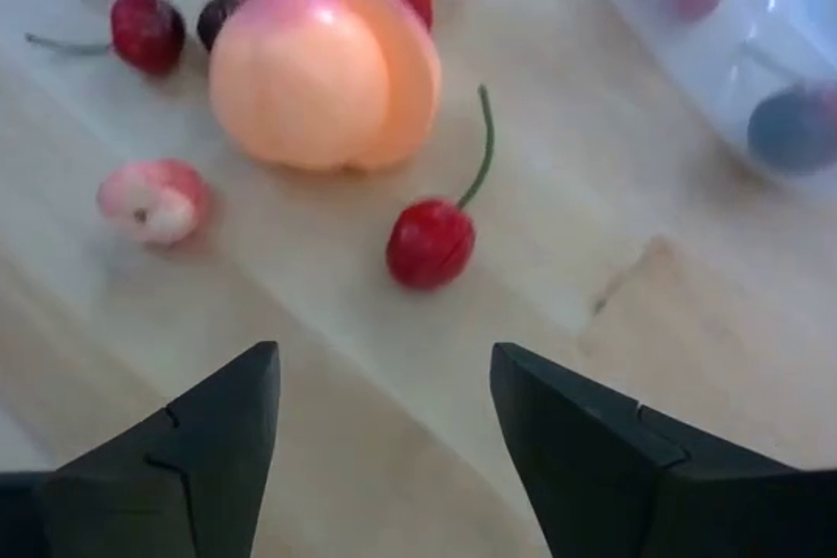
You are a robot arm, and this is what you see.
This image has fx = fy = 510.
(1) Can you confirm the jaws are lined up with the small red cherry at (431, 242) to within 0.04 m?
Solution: yes
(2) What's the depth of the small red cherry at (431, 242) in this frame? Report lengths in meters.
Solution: The small red cherry at (431, 242) appears at a camera distance of 0.139 m.
